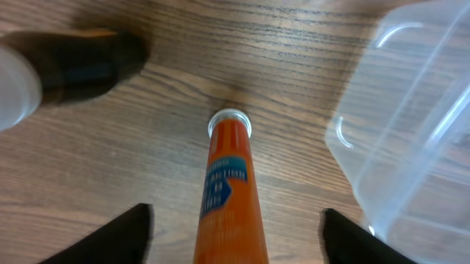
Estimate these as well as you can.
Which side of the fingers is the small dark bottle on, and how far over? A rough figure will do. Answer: Left by 7 cm
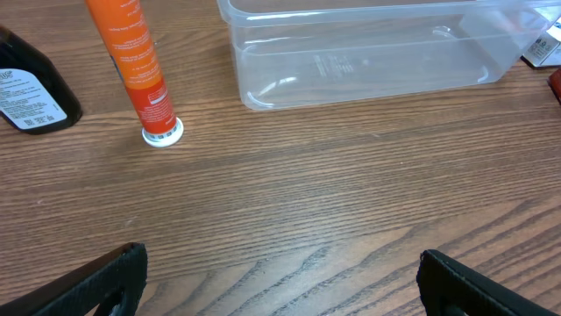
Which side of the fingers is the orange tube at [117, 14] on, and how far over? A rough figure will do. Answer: Left by 9 cm
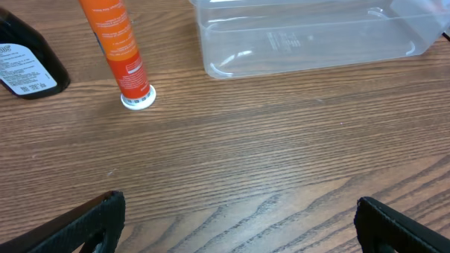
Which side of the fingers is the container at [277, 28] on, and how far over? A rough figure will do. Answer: Right by 4 cm
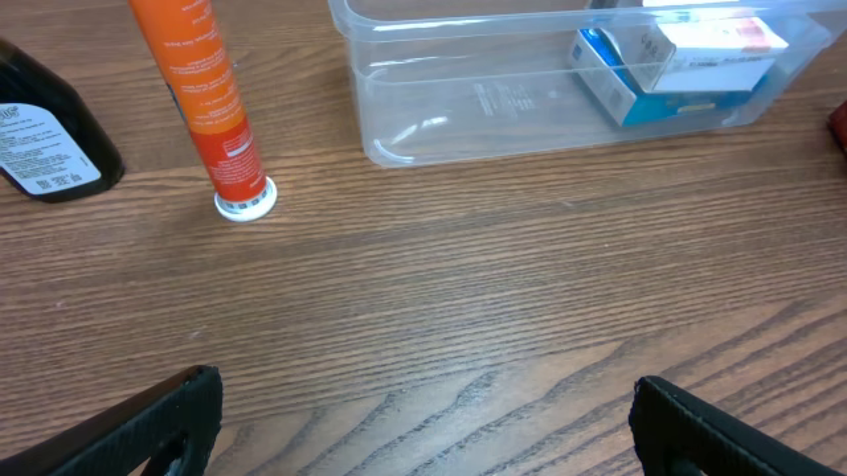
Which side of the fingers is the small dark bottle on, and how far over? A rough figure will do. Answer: Left by 19 cm
